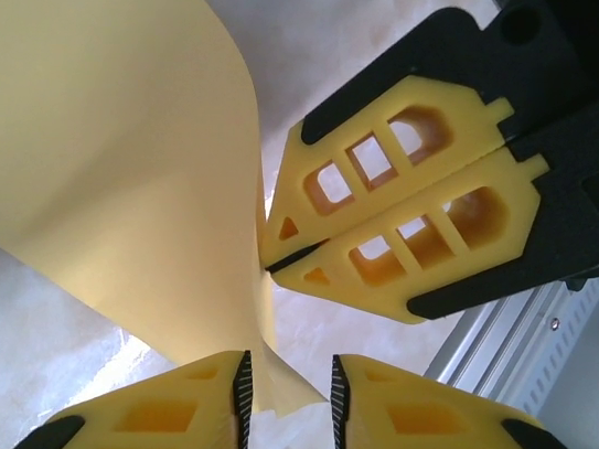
Input: Please report the distance between the lens and the paper at (99, 146).
1. 278 mm
2. 136 mm
Output: 2
Input: Please report the distance between the lens and the spot at (221, 228).
1. 165 mm
2. 86 mm
Output: 1
Input: Please report the distance between the lens and the spot at (292, 184).
1. 166 mm
2. 272 mm
3. 101 mm
Output: 3
Input: Please report the distance between the lens and the spot at (56, 9).
1. 459 mm
2. 297 mm
3. 192 mm
4. 124 mm
Output: 4
Input: Please report the distance between the lens and the spot at (530, 40).
1. 40 mm
2. 74 mm
Output: 2
Input: Please report the distance between the lens and the spot at (33, 102).
1. 259 mm
2. 124 mm
Output: 2
Input: What's the 3D distance the spot at (385, 321) to the paper at (99, 146)?
1. 43 mm
2. 159 mm
3. 82 mm
Output: 2
